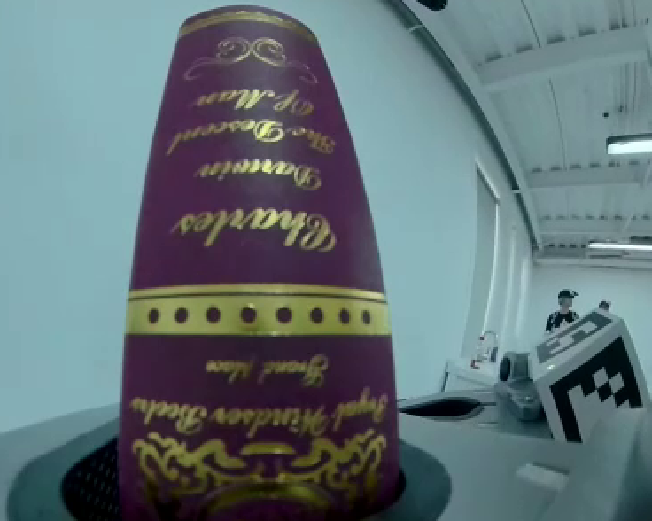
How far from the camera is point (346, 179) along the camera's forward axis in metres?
0.083

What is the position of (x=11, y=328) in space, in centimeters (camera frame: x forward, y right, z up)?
(24.6, -53.5, -12.3)

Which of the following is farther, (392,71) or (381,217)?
(392,71)

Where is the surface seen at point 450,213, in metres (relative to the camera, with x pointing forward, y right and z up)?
(1.499, 0.689, 0.252)

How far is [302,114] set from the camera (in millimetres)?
79

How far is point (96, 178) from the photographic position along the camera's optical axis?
36.7cm

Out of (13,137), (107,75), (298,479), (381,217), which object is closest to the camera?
(298,479)

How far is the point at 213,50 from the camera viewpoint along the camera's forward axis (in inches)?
3.00

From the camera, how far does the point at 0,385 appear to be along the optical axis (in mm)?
217

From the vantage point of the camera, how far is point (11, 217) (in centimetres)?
25.0

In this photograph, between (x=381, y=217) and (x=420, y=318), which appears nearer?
(x=381, y=217)

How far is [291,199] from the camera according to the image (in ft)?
0.223

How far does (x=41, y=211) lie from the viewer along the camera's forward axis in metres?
0.292

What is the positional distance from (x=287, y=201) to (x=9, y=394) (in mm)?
630

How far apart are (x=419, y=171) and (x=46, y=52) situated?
1.350 m

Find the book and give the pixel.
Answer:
(254, 263)

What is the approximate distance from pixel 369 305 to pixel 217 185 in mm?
51

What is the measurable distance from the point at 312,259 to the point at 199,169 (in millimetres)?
39
